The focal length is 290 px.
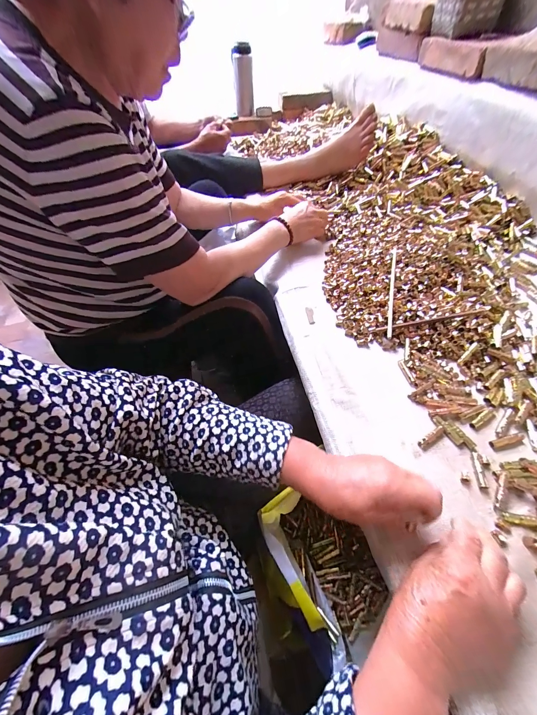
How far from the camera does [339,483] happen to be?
27.8 cm

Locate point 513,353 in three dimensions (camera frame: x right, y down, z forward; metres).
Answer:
(0.360, -0.006, 0.422)

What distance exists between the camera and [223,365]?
60.3 cm

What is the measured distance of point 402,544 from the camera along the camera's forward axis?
29.1 centimetres

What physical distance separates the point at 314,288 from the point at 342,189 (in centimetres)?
49.9

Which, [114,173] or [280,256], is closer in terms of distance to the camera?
[114,173]

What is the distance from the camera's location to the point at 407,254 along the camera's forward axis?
22.93 inches

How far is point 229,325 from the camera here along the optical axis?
0.536m

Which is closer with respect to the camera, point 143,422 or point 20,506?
point 20,506

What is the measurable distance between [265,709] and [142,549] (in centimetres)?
27.0

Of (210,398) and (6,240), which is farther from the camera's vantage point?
(6,240)

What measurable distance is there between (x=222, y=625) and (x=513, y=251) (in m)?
0.819

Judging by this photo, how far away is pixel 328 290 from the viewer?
555 millimetres

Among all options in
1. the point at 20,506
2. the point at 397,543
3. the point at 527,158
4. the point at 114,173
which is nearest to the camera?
the point at 20,506

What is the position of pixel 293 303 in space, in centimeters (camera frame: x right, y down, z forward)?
(4.8, -10.1, 53.9)

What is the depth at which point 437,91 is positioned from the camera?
86.8cm

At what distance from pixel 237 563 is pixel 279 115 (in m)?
2.053

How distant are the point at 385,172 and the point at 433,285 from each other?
1.810ft

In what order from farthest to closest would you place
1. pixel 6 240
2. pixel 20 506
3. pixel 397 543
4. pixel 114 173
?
pixel 6 240 → pixel 114 173 → pixel 397 543 → pixel 20 506

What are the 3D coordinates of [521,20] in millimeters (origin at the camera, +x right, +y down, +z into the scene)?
(688, -918, 778)

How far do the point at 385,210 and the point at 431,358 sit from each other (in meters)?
0.492

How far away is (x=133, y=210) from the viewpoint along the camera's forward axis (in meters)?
0.399

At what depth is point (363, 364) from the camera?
0.446 m
